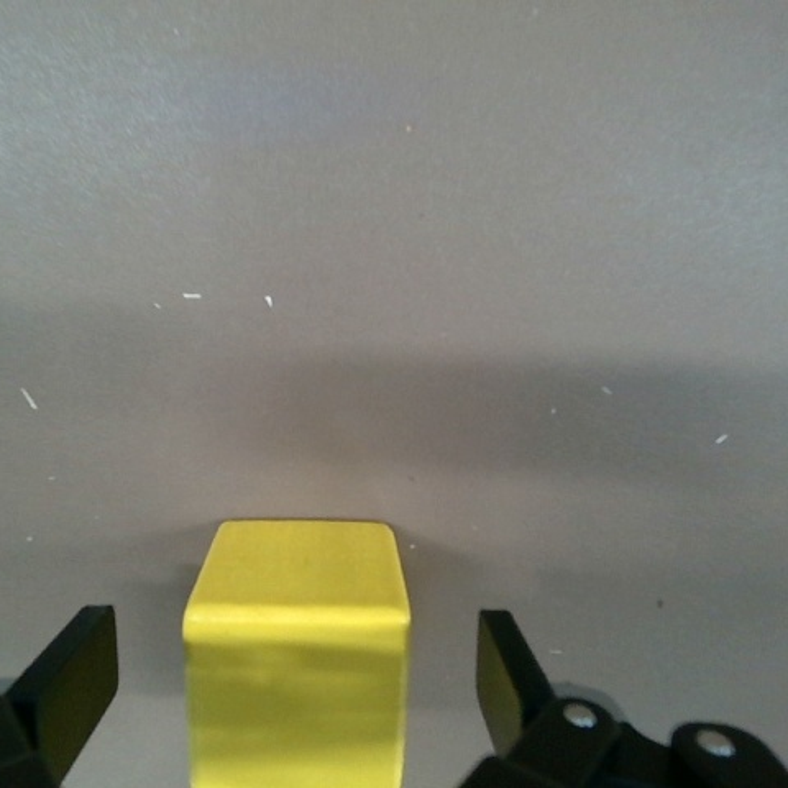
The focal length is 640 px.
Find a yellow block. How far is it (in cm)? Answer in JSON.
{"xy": [299, 611], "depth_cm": 13.9}
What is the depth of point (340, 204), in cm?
16.2
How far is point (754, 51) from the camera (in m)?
0.154
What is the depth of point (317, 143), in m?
0.159
